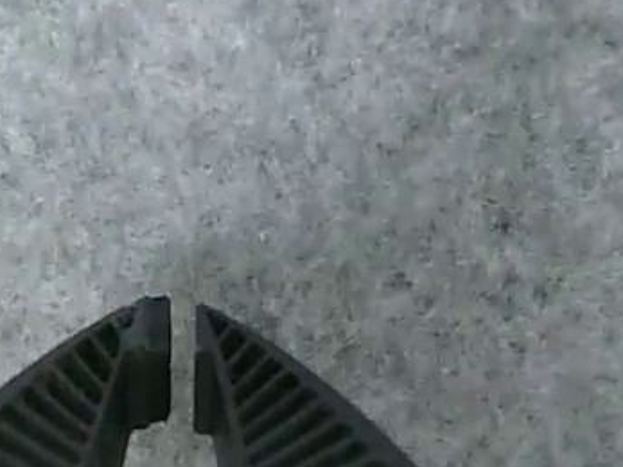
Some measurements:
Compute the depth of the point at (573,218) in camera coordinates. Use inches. 5.7
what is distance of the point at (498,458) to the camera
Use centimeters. 14.2
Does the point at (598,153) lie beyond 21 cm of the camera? no
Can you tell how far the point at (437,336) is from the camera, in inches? 5.6
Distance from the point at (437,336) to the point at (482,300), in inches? 0.4
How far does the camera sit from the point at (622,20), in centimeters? 14.9
